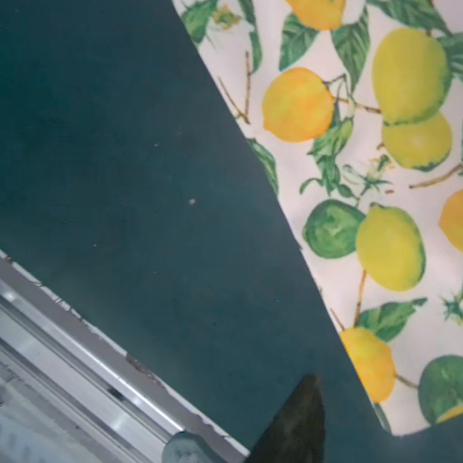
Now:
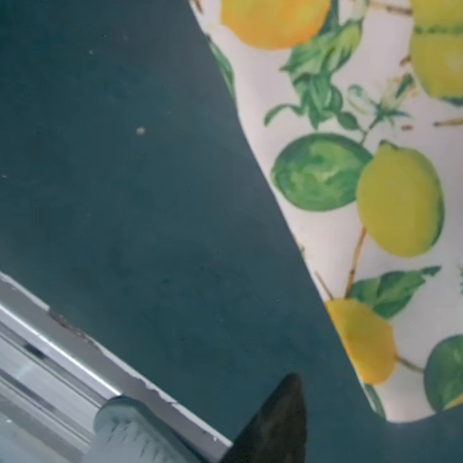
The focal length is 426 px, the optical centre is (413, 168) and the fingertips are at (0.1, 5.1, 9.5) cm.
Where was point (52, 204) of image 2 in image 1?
[131, 264]
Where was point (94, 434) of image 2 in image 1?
out of view
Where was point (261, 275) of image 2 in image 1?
[289, 314]
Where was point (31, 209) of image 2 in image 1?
[115, 270]
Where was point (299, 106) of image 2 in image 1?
[320, 179]
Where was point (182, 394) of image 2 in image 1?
[232, 426]
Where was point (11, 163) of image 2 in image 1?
[101, 233]
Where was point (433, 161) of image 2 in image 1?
[412, 214]
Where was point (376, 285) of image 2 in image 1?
[377, 314]
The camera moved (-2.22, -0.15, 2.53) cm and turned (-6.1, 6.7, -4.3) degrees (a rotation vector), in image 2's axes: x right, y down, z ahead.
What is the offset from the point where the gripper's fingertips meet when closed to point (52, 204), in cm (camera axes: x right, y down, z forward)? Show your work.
Match in image 1: (131, 264)
Lens distortion: small
With the camera's turn undone = (131, 264) rotated by (6.1, -6.7, 4.3) degrees = (53, 199)
Parallax in y = 199 − 204 = -5 px, too small to triangulate
Estimated depth ≈ 14.9 cm
Right of the camera = (x − centre x) × depth ÷ focal length = (52 − 413) × 14.9 ÷ 426 = -12.6 cm
Down from the camera = (y − centre y) × depth ÷ focal length = (204 − 168) × 14.9 ÷ 426 = 1.3 cm
From the fingertips = (right, down, depth) − fingertips = (-12.6, 1.3, 14.9) − (0.1, 5.1, 9.5) = (-12.7, -3.8, 5.4) cm
Between the fingers? no
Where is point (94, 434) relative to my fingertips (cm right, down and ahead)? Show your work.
Match in image 1: out of view, so can't triangulate
Estimated depth ≈ 18.5 cm
Right of the camera ≈ -13.9 cm
Down from the camera ≈ 10.8 cm
From the fingertips = (right, down, depth) − fingertips = (-13.9, 10.8, 18.5) − (0.1, 5.1, 9.5) = (-14.0, 5.7, 9.0) cm
Between the fingers? no
